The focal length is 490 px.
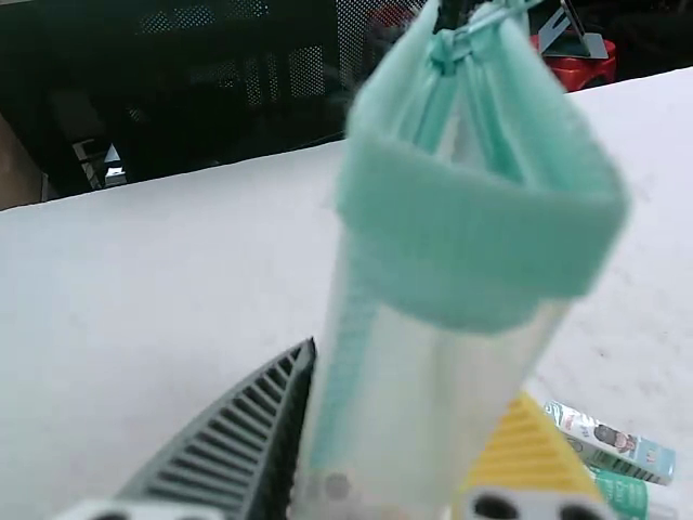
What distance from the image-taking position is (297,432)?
105 mm

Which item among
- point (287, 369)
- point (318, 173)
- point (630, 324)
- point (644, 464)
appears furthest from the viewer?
point (318, 173)

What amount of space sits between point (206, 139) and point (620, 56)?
1.56 metres

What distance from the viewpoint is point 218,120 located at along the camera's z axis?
609 mm

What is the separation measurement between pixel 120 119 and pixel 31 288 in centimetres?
29.4

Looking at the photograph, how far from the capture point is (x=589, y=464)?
242 mm

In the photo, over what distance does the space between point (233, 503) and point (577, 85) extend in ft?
5.81

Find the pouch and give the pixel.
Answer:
[476, 228]

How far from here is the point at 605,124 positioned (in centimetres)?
51.2

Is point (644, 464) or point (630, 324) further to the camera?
point (630, 324)

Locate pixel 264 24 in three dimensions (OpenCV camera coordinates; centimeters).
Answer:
(-9.2, -26.7, 55.0)

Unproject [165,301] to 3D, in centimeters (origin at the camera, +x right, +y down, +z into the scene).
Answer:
(-12.9, 2.8, 34.9)

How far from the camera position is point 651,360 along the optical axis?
0.29 m

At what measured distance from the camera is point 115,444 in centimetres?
26.7

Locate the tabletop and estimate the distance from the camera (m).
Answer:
(164,272), 0.373 m

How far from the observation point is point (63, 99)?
4.827 ft

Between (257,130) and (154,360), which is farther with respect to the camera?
(257,130)

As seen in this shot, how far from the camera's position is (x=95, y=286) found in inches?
14.39

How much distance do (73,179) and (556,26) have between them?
1579 mm
